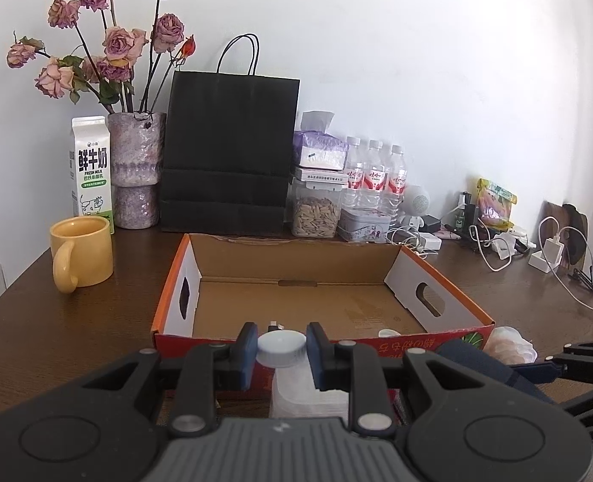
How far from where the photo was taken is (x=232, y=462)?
46 millimetres

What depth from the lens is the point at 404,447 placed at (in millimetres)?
51

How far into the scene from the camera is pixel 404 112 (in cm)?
75.1

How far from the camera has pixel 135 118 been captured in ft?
1.68

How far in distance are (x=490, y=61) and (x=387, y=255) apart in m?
0.79

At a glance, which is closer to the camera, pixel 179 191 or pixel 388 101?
pixel 179 191

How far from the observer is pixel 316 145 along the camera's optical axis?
1.975 feet

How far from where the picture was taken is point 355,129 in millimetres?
741

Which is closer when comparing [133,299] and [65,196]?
[133,299]

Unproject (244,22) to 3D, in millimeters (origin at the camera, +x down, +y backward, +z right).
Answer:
(-498, -593, -112)

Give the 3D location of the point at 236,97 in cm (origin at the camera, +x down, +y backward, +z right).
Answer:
(-27.9, -56.8, -11.4)

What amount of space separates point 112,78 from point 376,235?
0.62 m

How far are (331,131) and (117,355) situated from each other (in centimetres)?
65.0

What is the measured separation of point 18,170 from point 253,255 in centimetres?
69.1

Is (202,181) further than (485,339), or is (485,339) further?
(202,181)

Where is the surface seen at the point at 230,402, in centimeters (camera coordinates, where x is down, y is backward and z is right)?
(13.8, -24.4, -5.6)

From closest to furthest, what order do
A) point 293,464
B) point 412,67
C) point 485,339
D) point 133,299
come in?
point 293,464
point 485,339
point 133,299
point 412,67

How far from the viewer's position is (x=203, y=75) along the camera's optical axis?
0.54 metres

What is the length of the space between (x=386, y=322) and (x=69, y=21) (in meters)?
0.73

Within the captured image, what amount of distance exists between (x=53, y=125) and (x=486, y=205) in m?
1.23

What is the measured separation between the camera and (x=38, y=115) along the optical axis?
539mm

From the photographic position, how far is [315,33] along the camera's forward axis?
0.64m

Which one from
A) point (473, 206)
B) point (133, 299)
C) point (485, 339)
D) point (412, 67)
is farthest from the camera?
point (473, 206)
